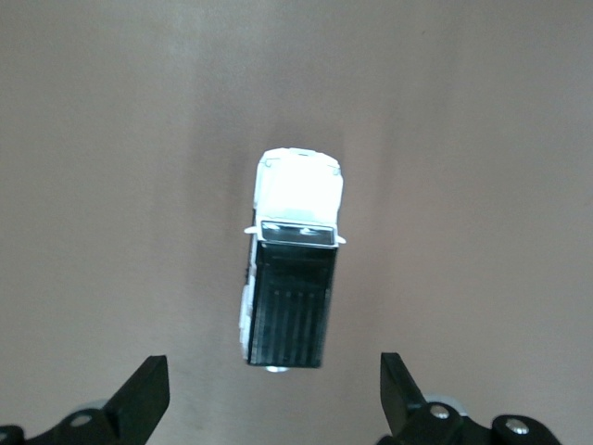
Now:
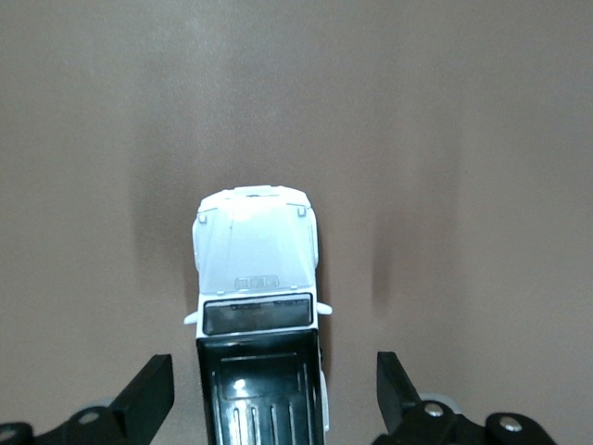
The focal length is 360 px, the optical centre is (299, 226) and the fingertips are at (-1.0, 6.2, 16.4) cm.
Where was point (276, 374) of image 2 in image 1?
[306, 272]
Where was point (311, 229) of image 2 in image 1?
[340, 185]
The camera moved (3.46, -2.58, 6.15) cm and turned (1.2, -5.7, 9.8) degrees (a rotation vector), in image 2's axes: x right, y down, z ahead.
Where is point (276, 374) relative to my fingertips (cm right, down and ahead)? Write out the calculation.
In image 1: (306, 272)
Lens distortion: small
Without the rotation = (306, 272) rotated by (-1.2, 5.7, -9.8) degrees = (350, 275)
Shift in y = 275 - 374 = -99 px
Pixels from centre = 275 - 226 = 49 px
Depth = (focal length · move down - pixels from centre · move ahead) / shift = (360 · (-2.58) - 49 · 6.15) / (-99) = (-928.8 - 301.35) / (-99) = -1230.15 / (-99) = 12.4 cm
Right of the camera = (x - centre x) · depth / focal length = (276 - 299) · 12.4 / 360 = -0.8 cm
Down from the camera = (y - centre y) · depth / focal length = (374 - 226) · 12.4 / 360 = 5.1 cm
From the fingertips = (right, down, depth) - fingertips = (-0.8, 5.1, 12.4) - (-1.0, 6.2, 16.4) = (0.2, -1.1, -4.0) cm
Is that point where the fingertips would close? maybe
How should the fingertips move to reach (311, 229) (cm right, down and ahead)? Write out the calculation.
In image 1: (340, 185)
Lens distortion: small
Without the rotation = (340, 185) rotated by (-1.2, 5.7, -9.8) degrees = (369, 182)
Shift in x = 369 - 311 = 58 px
Pixels from centre = 369 - 299 = 70 px
Depth = (focal length · move right - pixels from centre · move ahead) / shift = (360 · 3.46 - 70 · 6.15) / 58 = (1245.6 - 430.5) / 58 = 815.1 / 58 = 14.1 cm
Right of the camera = (x - centre x) · depth / focal length = (311 - 299) · 14.1 / 360 = 0.5 cm
Down from the camera = (y - centre y) · depth / focal length = (229 - 226) · 14.1 / 360 = 0.1 cm
From the fingertips = (right, down, depth) - fingertips = (0.5, 0.1, 14.1) - (-1.0, 6.2, 16.4) = (1.5, -6.1, -2.3) cm
Is that point where the fingertips would close? no
